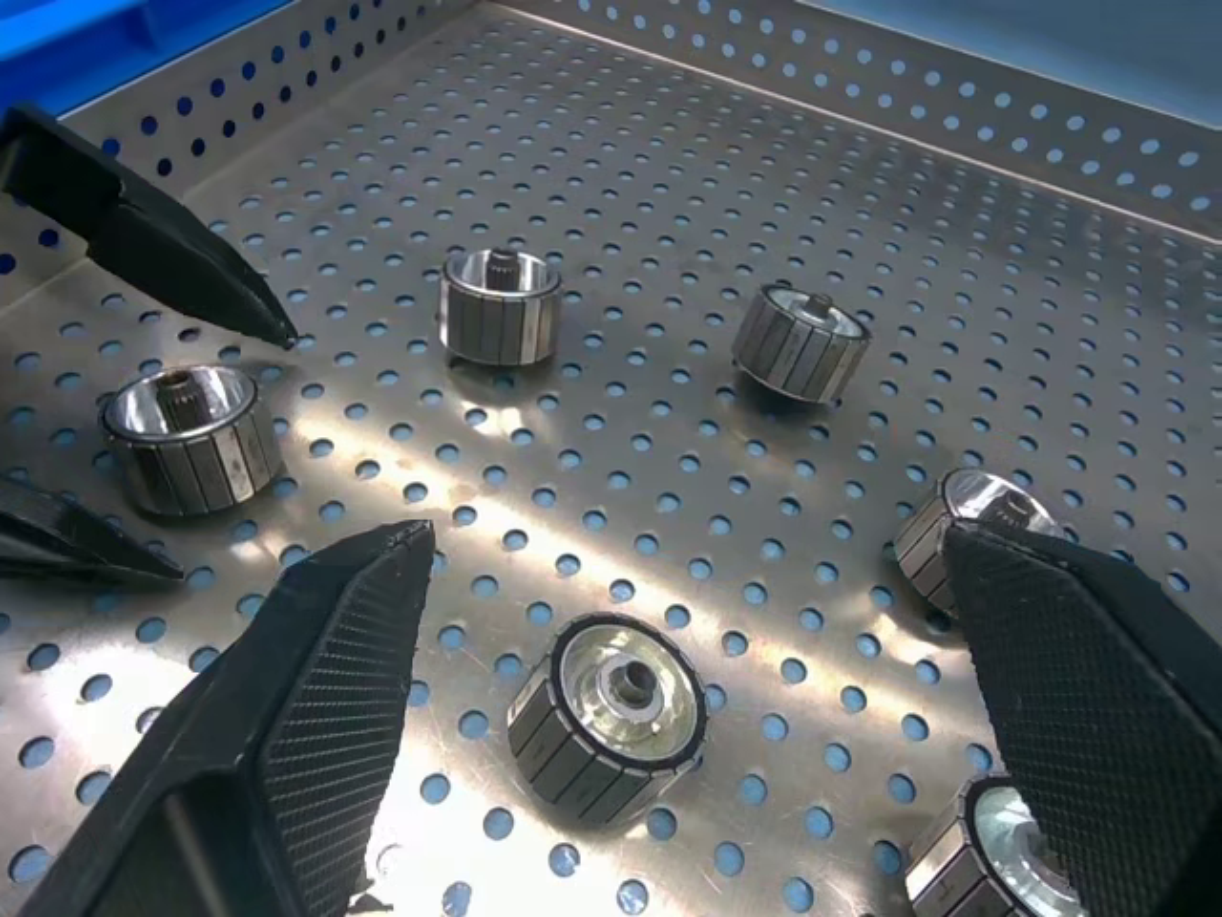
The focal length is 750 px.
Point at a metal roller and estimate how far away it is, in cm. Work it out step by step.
Pixel: (608, 715)
Edge pixels: (526, 776), (684, 655)
Span in the image = sqrt((684 - 526)^2 + (776 - 655)^2) = 199 px
Actual span: about 4.5 cm
Distance from the camera = focal length * actual span / span in the image = 750 * 4.5 / 199 = 17.0 cm
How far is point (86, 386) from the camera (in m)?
0.229
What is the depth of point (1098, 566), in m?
0.078
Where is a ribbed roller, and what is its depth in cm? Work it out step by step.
Pixel: (799, 344)
Edge pixels: (745, 315), (855, 370)
Span in the image = sqrt((855 - 745)^2 + (370 - 315)^2) = 123 px
Actual span: about 4.0 cm
Distance from the camera = focal length * actual span / span in the image = 750 * 4.0 / 123 = 24.4 cm
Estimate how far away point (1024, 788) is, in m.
0.083
